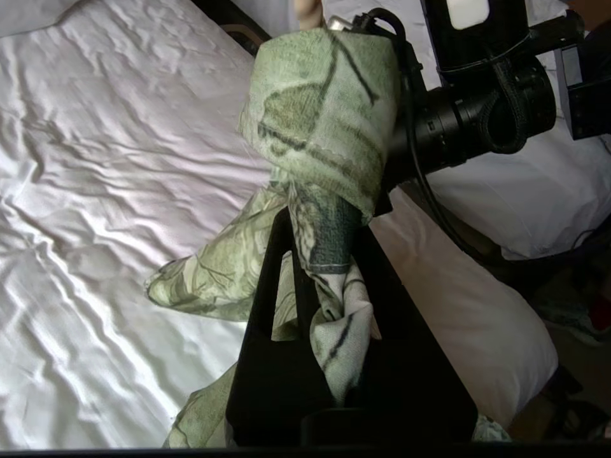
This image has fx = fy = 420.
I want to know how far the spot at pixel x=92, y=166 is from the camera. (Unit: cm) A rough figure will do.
59 cm
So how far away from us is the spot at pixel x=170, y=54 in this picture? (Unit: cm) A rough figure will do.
81 cm
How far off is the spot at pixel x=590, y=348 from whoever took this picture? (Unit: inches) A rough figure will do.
54 in
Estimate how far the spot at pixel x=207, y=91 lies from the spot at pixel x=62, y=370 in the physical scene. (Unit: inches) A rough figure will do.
21 in
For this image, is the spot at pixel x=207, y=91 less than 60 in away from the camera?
Yes
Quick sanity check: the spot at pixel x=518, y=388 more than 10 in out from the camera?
Yes
